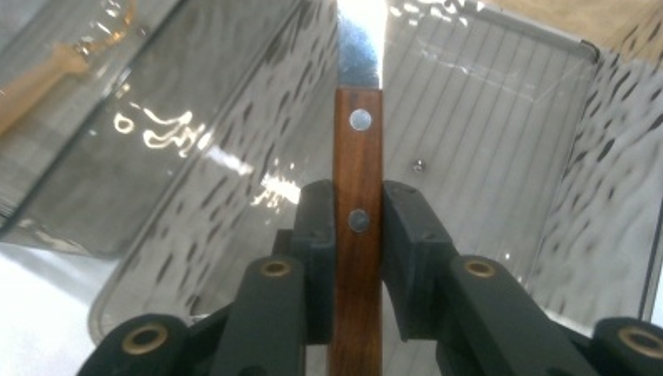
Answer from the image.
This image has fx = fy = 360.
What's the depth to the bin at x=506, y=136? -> The camera is separated from the bin at x=506, y=136 by 214 mm.
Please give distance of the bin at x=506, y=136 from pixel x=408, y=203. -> Between the bin at x=506, y=136 and pixel x=408, y=203, the distance is 160 mm.
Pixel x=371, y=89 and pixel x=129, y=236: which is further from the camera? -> Between pixel x=371, y=89 and pixel x=129, y=236, the one lying at greater depth is pixel x=129, y=236.
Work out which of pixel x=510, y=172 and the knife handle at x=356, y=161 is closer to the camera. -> Measured from the camera, the closer of pixel x=510, y=172 and the knife handle at x=356, y=161 is the knife handle at x=356, y=161.
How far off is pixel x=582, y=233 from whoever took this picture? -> The depth of pixel x=582, y=233 is 164 mm.
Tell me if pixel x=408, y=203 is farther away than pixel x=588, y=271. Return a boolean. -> false
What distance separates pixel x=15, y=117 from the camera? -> Pixel x=15, y=117 appears at a camera distance of 206 mm.
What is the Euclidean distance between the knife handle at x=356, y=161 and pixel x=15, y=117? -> In the real scene, the knife handle at x=356, y=161 and pixel x=15, y=117 are separated by 227 mm, point to point.
